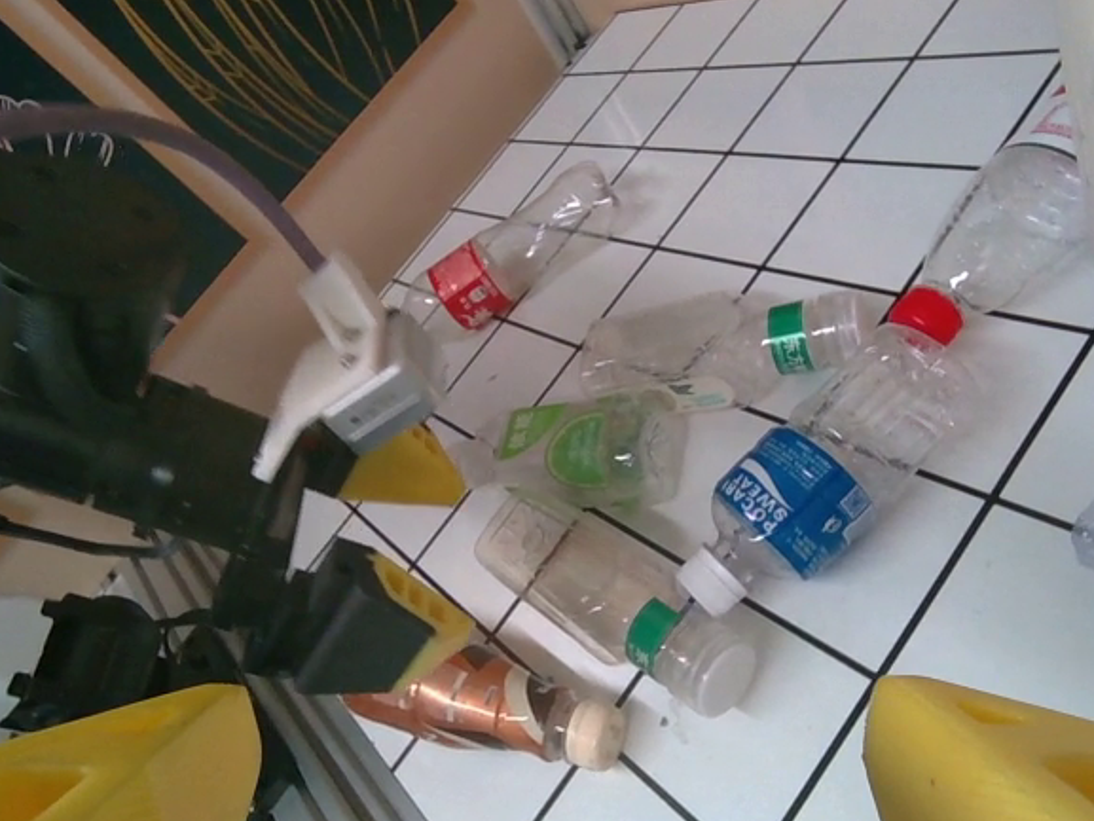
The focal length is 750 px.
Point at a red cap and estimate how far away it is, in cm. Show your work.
Position in the image: (926, 311)
Opposite edges: (899, 299), (962, 327)
Span in pixels = √((962 - 899)² + (327 - 299)²) = 69 px
Real span ≈ 3.2 cm
Depth = focal length × real span / span in pixels = 750 × 3.2 / 69 = 34.8 cm
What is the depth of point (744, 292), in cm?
50.2
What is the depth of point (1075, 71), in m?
0.215
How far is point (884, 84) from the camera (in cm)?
53.3
